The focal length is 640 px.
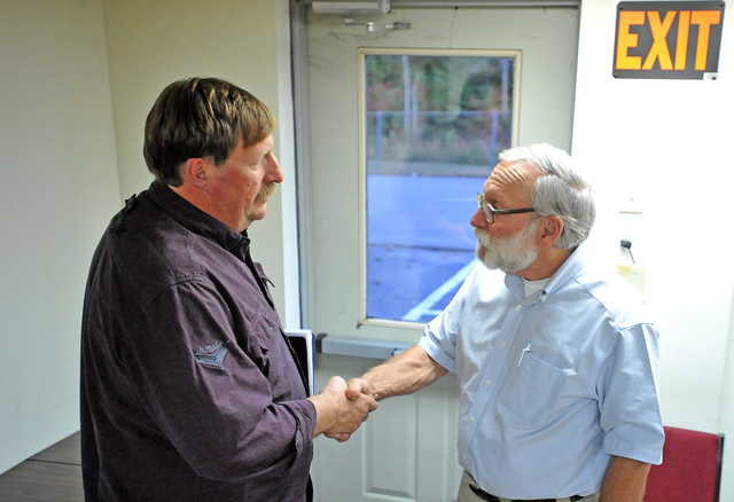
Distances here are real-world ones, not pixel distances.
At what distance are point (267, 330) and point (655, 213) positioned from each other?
1.34 m

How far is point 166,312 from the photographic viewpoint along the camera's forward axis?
1118 mm

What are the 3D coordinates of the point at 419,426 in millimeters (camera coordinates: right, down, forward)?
(208, 701, 2543)

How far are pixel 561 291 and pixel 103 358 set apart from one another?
980mm

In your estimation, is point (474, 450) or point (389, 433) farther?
point (389, 433)

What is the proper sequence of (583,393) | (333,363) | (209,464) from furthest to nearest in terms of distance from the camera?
(333,363) → (583,393) → (209,464)

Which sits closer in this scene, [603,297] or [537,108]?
[603,297]

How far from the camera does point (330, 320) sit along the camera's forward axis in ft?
8.43

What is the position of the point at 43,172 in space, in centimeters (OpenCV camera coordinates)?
(-120, -29, 237)

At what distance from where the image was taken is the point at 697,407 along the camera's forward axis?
2109 mm

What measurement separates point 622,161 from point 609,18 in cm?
44

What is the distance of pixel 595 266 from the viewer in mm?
1471

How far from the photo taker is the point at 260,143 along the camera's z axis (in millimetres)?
1272

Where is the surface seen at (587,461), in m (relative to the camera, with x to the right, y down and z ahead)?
(0.50, 0.47, 1.44)

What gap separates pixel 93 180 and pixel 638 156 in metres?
2.01

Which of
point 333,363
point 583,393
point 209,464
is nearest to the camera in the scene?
point 209,464

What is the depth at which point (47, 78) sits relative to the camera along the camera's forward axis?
7.69 ft

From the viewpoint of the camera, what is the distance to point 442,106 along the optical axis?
2.29m

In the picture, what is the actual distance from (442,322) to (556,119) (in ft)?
2.89

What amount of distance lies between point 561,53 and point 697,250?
2.54ft

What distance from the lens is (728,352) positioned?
6.69 ft

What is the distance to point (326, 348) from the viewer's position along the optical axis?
2.53 metres
